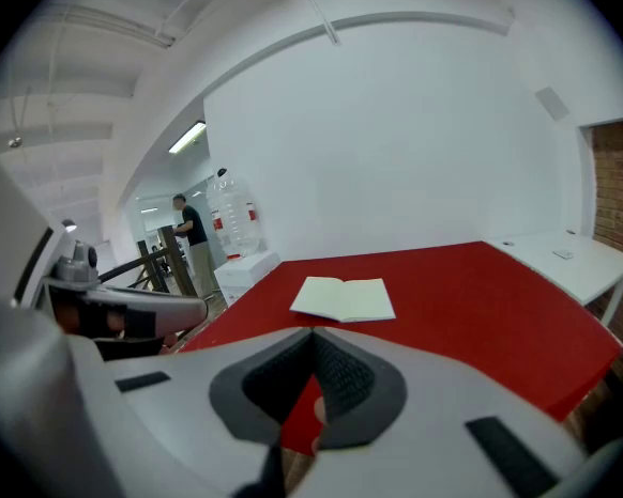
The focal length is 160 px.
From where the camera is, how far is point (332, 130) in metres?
0.724

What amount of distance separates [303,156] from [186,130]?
3391 mm

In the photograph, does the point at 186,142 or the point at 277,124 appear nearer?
the point at 277,124

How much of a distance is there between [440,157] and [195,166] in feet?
15.311

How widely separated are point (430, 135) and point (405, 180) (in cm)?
27.0

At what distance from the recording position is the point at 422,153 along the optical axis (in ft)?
2.051

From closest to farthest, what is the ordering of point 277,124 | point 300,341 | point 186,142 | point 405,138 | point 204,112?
point 300,341, point 405,138, point 277,124, point 204,112, point 186,142

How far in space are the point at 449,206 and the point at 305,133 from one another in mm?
839

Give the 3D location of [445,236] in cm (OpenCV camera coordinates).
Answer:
(69.6, -6.3, 69.9)

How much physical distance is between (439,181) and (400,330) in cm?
73.1

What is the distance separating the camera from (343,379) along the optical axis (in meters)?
0.067

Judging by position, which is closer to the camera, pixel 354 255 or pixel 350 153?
pixel 350 153

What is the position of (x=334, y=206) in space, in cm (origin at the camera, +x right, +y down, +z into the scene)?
(12.4, -22.6, 84.5)

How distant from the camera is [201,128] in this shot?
94.28 inches

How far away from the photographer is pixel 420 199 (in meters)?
0.695

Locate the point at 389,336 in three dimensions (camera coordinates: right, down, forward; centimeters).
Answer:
(18.5, 20.7, 33.7)

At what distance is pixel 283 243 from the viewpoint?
3.324 ft

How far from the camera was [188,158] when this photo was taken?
3156mm

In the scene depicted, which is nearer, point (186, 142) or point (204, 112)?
point (204, 112)

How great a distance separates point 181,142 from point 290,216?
12.454ft

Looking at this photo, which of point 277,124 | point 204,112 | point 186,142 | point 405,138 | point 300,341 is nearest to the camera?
point 300,341

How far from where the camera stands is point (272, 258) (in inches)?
39.34

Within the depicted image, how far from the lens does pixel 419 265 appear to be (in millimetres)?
610
